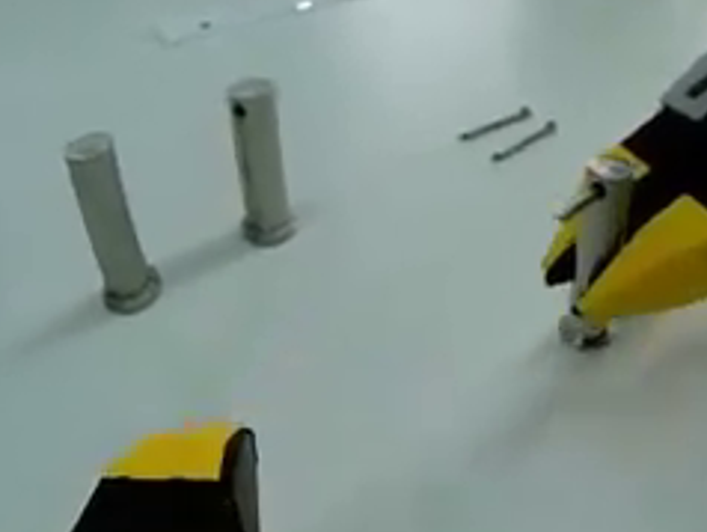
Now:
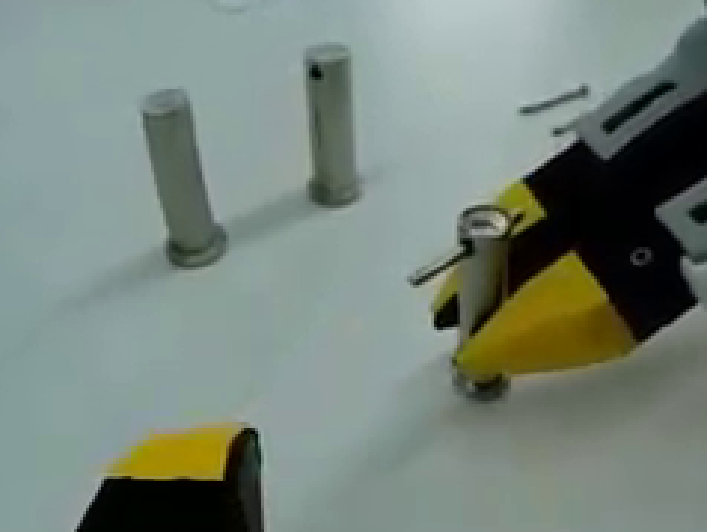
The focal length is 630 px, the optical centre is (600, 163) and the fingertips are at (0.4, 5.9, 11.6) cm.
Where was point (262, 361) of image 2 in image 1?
[206, 395]
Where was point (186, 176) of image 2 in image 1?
[115, 220]
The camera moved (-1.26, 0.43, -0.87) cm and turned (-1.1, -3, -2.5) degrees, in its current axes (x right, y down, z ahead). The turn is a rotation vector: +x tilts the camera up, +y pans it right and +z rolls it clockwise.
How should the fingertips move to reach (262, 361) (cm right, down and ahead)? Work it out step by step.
Match in image 1: (206, 395)
Lens distortion: too large to triangulate
Depth by eye ~ 17.5 cm
Right of the camera ~ -10.9 cm
Down from the camera ~ 6.4 cm
From the fingertips = (right, down, depth) - fingertips = (-10.9, 6.4, 17.5) - (0.4, 5.9, 11.6) = (-11.3, 0.5, 5.9) cm
Would the fingertips close on that exact spot? no
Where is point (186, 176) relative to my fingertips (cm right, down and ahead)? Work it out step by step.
Match in image 1: (115, 220)
Lens distortion: too large to triangulate
Depth by eye ~ 18.8 cm
Right of the camera ~ -14.7 cm
Down from the camera ~ 0.5 cm
From the fingertips = (right, down, depth) - fingertips = (-14.7, 0.5, 18.8) - (0.4, 5.9, 11.6) = (-15.1, -5.4, 7.2) cm
Would the fingertips close on that exact spot? no
